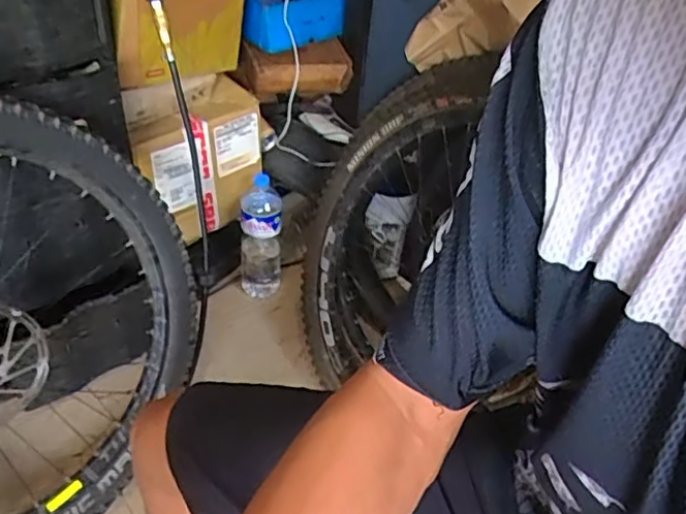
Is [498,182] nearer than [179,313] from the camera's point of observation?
Yes

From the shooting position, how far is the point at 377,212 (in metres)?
1.381

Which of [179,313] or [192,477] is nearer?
[192,477]

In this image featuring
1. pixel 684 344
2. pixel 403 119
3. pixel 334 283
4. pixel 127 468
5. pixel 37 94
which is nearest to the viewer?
pixel 684 344

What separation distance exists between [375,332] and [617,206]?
43.20 inches

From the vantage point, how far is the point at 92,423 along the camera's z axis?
110.3 centimetres

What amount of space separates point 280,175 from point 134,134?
340mm

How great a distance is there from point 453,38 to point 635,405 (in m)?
0.996

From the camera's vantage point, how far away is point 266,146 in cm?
131.8

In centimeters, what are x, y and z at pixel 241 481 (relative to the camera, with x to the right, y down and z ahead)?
(-9.1, 20.0, 55.5)

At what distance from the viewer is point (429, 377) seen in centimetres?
36.3

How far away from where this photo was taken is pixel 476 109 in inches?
40.88

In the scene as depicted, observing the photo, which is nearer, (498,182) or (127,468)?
(498,182)

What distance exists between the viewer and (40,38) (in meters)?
0.883

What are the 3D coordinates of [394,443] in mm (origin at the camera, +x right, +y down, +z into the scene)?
(31, 114, 382)

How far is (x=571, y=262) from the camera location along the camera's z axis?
28.3 centimetres

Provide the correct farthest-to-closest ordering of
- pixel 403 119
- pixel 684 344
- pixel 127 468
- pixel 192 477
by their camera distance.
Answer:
pixel 403 119 → pixel 127 468 → pixel 192 477 → pixel 684 344

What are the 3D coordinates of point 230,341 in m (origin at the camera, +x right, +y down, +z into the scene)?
(-0.237, 0.178, 1.317)

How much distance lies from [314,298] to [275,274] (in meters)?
0.205

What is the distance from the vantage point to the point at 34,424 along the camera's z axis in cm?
107.0

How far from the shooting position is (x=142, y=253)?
99.8cm

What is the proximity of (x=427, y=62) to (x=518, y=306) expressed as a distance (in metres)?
0.952

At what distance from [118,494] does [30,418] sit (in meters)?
0.210
